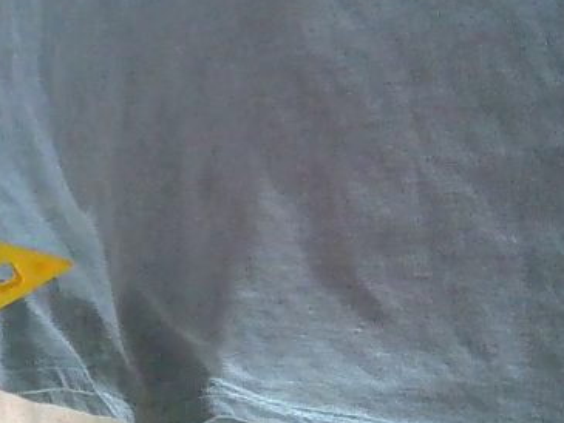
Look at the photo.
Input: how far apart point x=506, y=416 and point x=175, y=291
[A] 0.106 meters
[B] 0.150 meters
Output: B
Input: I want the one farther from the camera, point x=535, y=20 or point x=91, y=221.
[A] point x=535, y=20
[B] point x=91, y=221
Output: B
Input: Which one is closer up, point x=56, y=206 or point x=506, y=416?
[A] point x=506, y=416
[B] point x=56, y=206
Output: A
